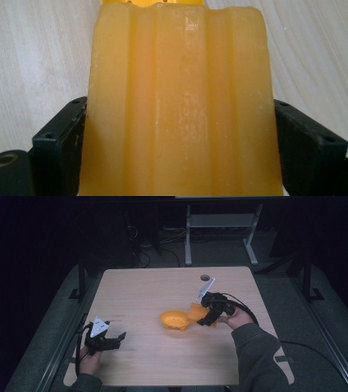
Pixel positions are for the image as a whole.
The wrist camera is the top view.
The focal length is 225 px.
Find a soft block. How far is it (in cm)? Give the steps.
Pixel: (177, 118)
Endpoints: (87, 109), (273, 109)
Size in pixels = 273 - 87 = 186 px
Real size ≈ 6.5 cm
Distance from the camera = focal length × real size / size in pixels = 225 × 6.5 / 186 = 7.9 cm
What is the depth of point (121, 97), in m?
0.078
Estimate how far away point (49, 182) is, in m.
0.066
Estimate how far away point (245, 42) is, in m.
0.083
